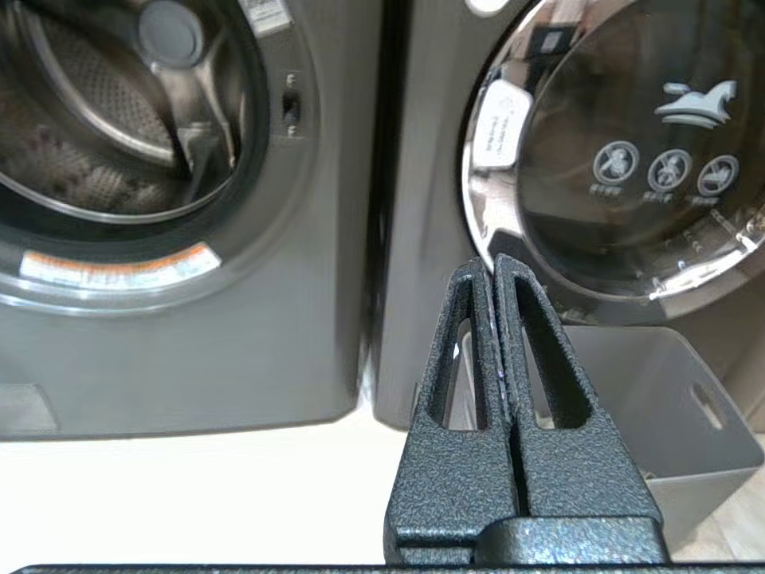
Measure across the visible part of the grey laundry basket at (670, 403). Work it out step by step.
Real span ≈ 28.0 cm
Opposite edges: (634, 327), (719, 505)
Span in the image = √((719 - 634)² + (505 - 327)²) = 197 px
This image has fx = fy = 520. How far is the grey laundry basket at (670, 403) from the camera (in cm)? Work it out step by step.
Distance from the camera = focal length · real span / span in the image = 520 · 28.0 / 197 = 73.9 cm
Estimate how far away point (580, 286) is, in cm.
77.3
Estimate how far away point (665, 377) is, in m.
0.881
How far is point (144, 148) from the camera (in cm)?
109.4
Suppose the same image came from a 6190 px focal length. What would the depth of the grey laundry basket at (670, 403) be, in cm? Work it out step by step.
Distance from the camera = focal length · real span / span in the image = 6190 · 28.0 / 197 = 879.8 cm
